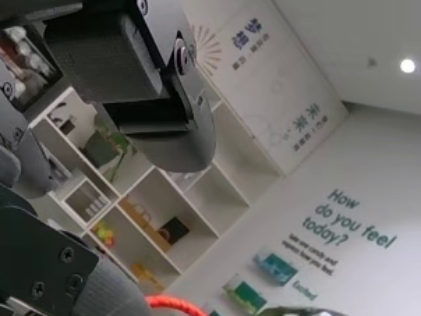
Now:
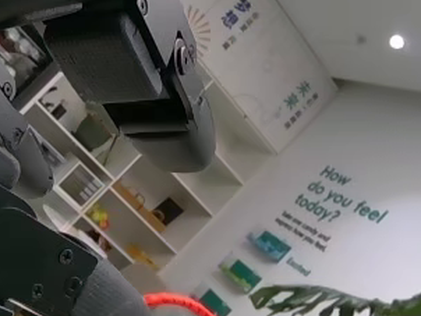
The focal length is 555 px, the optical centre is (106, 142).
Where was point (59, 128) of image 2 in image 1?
[67, 144]
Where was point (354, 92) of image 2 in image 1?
[364, 116]
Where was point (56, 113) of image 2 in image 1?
[64, 128]
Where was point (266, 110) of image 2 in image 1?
[275, 132]
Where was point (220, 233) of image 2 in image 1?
[226, 254]
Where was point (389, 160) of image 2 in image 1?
[399, 185]
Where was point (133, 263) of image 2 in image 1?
[137, 282]
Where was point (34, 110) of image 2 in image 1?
[42, 125]
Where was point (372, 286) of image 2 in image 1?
[380, 312]
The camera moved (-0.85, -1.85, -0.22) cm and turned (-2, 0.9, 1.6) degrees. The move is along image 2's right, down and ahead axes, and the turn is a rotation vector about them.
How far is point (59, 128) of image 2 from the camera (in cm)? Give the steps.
Match in image 1: (67, 144)
Lens distortion: small
With the camera's turn undone = (67, 144) rotated by (2, -0.9, -1.6) degrees = (58, 126)
Shift in y = 126 − 128 = -2 px, too small to triangulate
Estimated depth ≈ 379.1 cm
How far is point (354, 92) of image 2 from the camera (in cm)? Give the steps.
Match in image 1: (364, 116)
Lens distortion: small
With the camera's turn undone = (364, 116) rotated by (2, -0.9, -1.6) degrees = (353, 90)
Shift in y = 90 − 92 = -2 px, too small to triangulate
Estimated depth ≈ 409.1 cm
